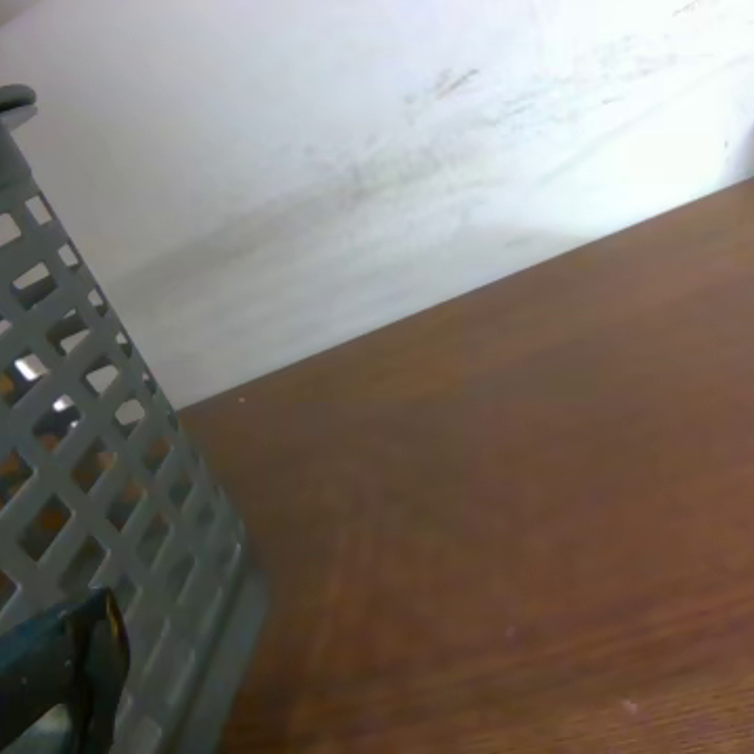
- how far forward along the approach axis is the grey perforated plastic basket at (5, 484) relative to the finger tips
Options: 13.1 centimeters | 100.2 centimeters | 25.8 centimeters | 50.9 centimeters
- 13.1 centimeters
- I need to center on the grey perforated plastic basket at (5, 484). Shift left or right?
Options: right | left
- left
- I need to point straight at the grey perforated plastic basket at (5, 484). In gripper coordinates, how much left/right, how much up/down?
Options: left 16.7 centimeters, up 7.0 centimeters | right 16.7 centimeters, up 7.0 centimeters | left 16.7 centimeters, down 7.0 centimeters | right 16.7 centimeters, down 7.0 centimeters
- left 16.7 centimeters, down 7.0 centimeters
